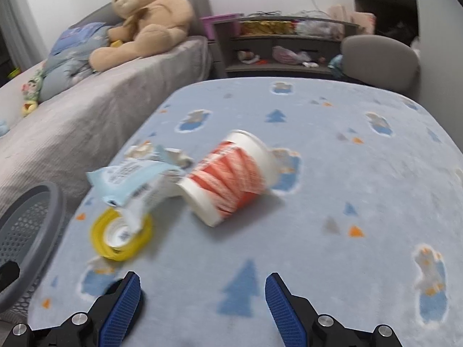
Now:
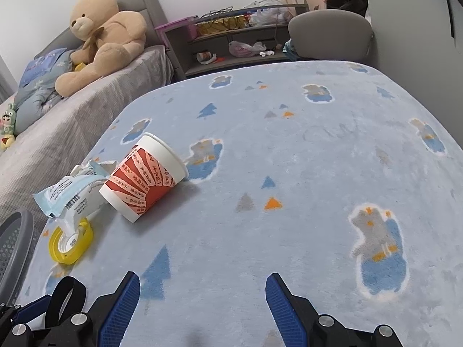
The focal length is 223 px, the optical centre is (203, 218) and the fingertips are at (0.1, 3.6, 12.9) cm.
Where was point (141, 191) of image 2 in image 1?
[235, 195]
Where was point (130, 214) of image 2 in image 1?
[213, 217]
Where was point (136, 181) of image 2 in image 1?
[231, 184]
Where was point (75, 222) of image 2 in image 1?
[142, 216]
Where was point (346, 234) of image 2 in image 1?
[410, 269]
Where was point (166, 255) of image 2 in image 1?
[253, 270]
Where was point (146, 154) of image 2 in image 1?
[246, 156]
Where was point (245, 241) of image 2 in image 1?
[332, 265]
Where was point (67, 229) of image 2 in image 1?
[131, 223]
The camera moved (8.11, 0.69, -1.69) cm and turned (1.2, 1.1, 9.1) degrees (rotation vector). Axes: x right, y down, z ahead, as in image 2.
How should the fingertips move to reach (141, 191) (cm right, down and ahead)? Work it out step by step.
In image 1: (235, 195)
Lens distortion: small
Without the rotation = (235, 195) rotated by (-1.2, -1.1, -9.1) degrees = (227, 195)
Shift in x = 227 - 141 = 86 px
Pixels from centre = 227 - 203 = 24 px
Depth = (focal length · move right - pixels from centre · move ahead) / shift = (223 · 8.11 - 24 · (-1.69)) / 86 = (1808.53 - (-40.56)) / 86 = 1849.09 / 86 = 21.5 cm
Right of the camera ≈ -6.1 cm
Down from the camera ≈ -2.7 cm
From the fingertips = (right, down, depth) - fingertips = (-6.1, -2.7, 21.5) - (0.1, 3.6, 12.9) = (-6.2, -6.3, 8.6) cm
Between the fingers? no
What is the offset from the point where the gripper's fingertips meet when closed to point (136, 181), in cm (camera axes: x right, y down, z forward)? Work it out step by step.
In image 1: (231, 184)
Lens distortion: small
Without the rotation = (231, 184) rotated by (-1.2, -1.1, -9.1) degrees = (221, 185)
Shift in x = 221 - 136 = 85 px
Pixels from centre = 221 - 203 = 18 px
Depth = (focal length · move right - pixels from centre · move ahead) / shift = (223 · 8.11 - 18 · (-1.69)) / 85 = (1808.53 - (-30.42)) / 85 = 1838.95 / 85 = 21.6 cm
Right of the camera ≈ -6.8 cm
Down from the camera ≈ -3.7 cm
From the fingertips = (right, down, depth) - fingertips = (-6.8, -3.7, 21.6) - (0.1, 3.6, 12.9) = (-6.9, -7.3, 8.7) cm
Between the fingers? no
